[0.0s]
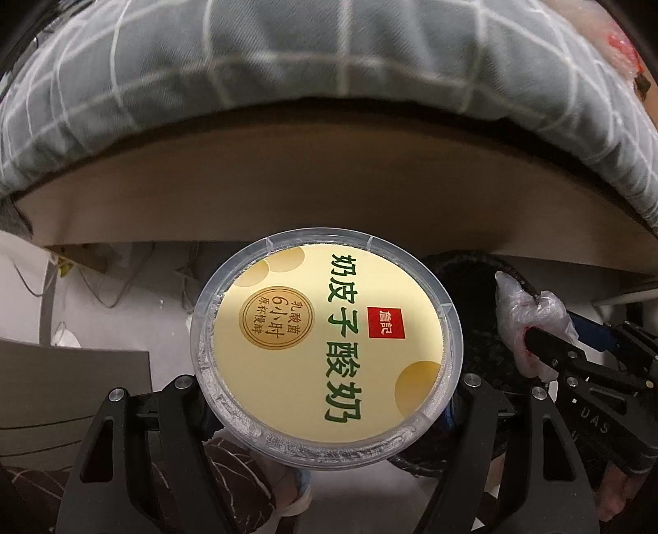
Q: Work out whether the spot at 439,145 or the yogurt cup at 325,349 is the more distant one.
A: spot at 439,145
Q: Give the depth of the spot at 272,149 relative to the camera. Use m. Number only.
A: 0.121
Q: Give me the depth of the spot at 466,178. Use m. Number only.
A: 0.132
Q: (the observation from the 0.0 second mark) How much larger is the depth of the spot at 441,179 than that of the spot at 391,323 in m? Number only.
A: 0.062
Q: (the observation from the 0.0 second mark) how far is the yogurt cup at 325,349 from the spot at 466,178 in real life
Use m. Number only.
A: 0.134
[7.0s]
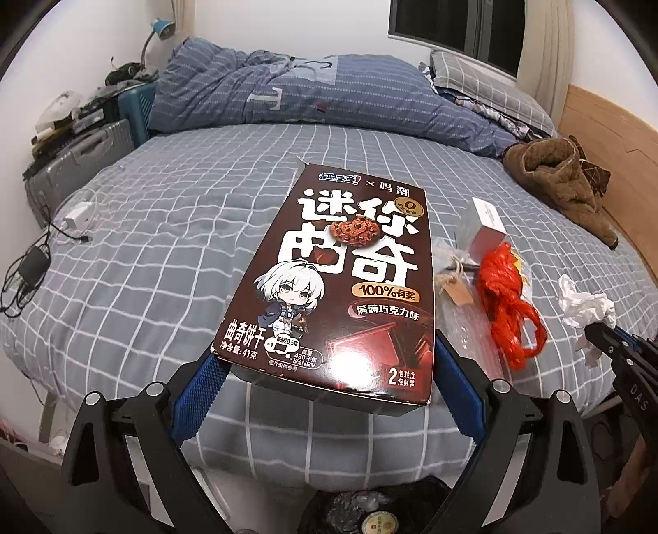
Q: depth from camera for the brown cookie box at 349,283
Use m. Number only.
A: 0.112
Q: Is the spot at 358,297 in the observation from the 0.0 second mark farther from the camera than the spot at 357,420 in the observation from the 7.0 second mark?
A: no
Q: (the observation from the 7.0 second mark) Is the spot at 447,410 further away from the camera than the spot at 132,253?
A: no
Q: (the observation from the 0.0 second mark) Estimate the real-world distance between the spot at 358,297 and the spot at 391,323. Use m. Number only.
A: 0.014
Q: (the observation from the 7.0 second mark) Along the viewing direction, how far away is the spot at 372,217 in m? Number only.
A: 0.143
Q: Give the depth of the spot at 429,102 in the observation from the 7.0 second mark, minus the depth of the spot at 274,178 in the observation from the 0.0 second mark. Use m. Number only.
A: 0.559
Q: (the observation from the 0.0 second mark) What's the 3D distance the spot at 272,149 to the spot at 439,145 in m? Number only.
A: 0.088
